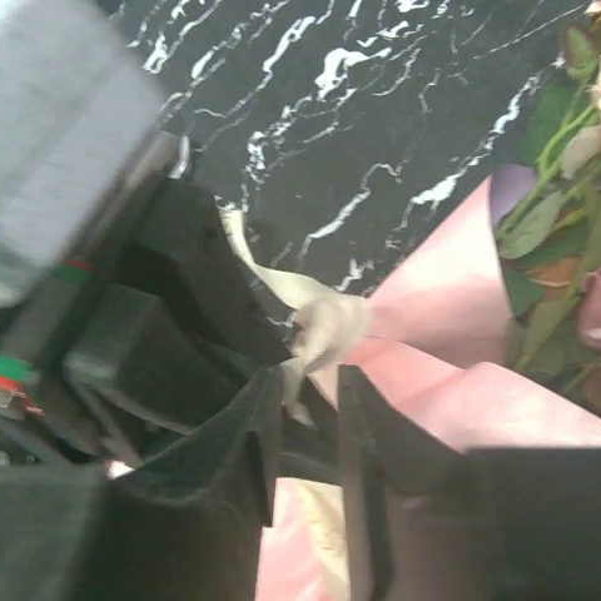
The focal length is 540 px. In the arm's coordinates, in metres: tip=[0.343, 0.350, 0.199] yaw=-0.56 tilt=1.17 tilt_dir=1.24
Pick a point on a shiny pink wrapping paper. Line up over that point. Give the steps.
Shiny pink wrapping paper: pixel (427, 356)
Spot straight below the gripper: (461, 407)
Gap right in the image ≈ 0.002 m
Gap up in the image ≈ 0.019 m
Image right, in the arm's axes = (cos(yaw), sin(yaw)) = (cos(-0.56), sin(-0.56)) = (0.847, -0.531)
Image up, in the arm's axes = (-sin(yaw), cos(yaw)) = (0.531, 0.847)
Move = gap right · image right + gap up · image up = 0.002 · (0.847, -0.531) + 0.019 · (0.531, 0.847) = (0.012, 0.015) m
New position = tip + move = (0.343, 0.350) + (0.012, 0.015) = (0.355, 0.365) m
Length of the move = √(0.012² + 0.015²) = 0.019 m
Lined up already (within 0.02 m)? 0.019 < 0.02, so yes
